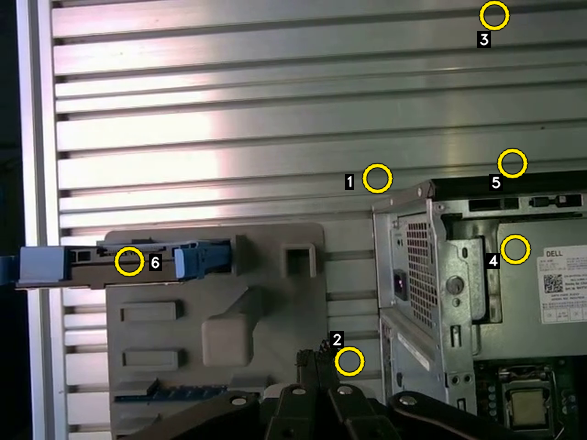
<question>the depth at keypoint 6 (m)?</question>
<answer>Seen from the camera, keypoint 6 lies at a depth of 0.210m.</answer>
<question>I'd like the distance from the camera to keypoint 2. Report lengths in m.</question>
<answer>Keypoint 2 sits 0.356m from the camera.</answer>
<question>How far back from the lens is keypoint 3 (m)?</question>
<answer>Keypoint 3 lies at roughly 0.361m from the camera.</answer>
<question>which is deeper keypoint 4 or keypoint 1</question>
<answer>Of keypoint 4 and keypoint 1, the more distant from the viewpoint is keypoint 1.</answer>
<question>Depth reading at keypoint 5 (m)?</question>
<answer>The range from the camera to keypoint 5 is 0.358m.</answer>
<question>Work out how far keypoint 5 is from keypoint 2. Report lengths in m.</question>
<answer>The estimated distance from keypoint 2 to keypoint 5 is 0.255m.</answer>
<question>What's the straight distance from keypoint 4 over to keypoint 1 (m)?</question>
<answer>The 3D distance between keypoint 4 and keypoint 1 comes to 0.176m.</answer>
